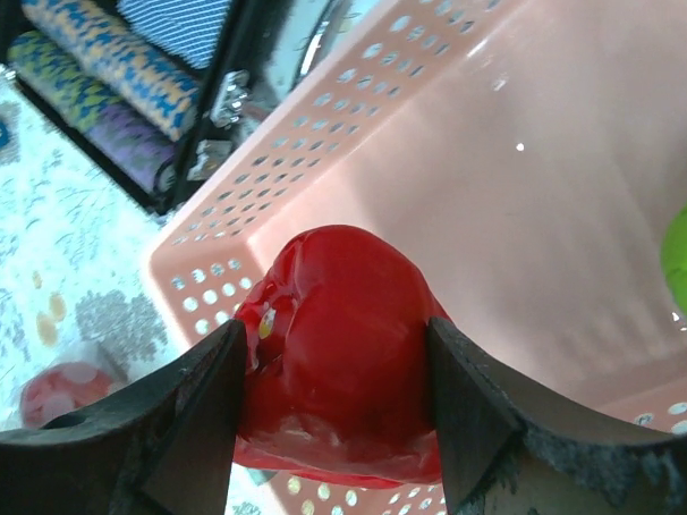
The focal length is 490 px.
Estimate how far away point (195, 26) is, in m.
0.296
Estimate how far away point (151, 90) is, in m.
0.299
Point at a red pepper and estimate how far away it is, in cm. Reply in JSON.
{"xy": [339, 306], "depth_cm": 12.3}
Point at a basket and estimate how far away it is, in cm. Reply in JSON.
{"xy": [512, 125], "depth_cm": 24.2}
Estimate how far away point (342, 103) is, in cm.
22.9
